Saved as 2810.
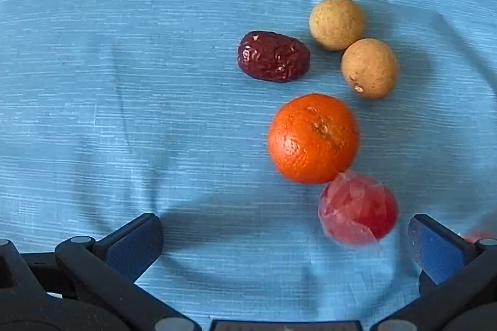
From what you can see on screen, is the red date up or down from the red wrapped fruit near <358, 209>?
Up.
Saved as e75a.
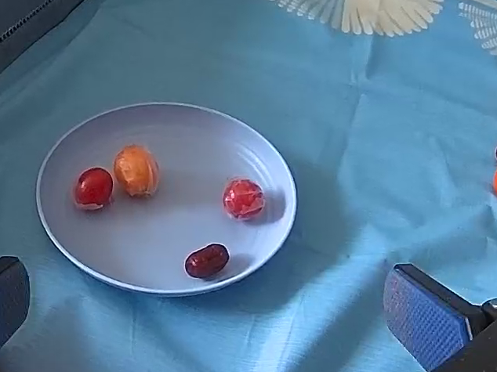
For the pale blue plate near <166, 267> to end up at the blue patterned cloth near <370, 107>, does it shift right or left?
Right.
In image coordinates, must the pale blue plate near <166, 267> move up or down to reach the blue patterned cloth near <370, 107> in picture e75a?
Up.
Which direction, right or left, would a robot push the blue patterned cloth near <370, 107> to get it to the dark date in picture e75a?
Left.
